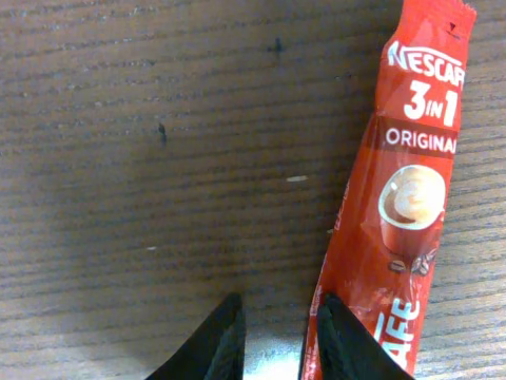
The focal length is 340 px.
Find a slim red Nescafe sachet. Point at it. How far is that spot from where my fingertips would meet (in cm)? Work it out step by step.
Where the fingertips would meet: pixel (274, 312), depth ≈ 9.5 cm
Slim red Nescafe sachet: pixel (382, 252), depth ≈ 8.7 cm
Forward = object depth - fingertip depth = 8.7 - 9.5 = -0.8 cm
Right of the fingertips ≈ 2.7 cm
Down from the fingertips ≈ -1.8 cm
Total distance = sqrt(forward^2 + right^2 + down^2) = sqrt((-0.8)^2 + 2.7^2 + (-1.8)^2) = 3.3 cm
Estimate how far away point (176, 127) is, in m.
0.092
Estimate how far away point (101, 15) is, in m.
0.089
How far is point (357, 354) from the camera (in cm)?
6.1
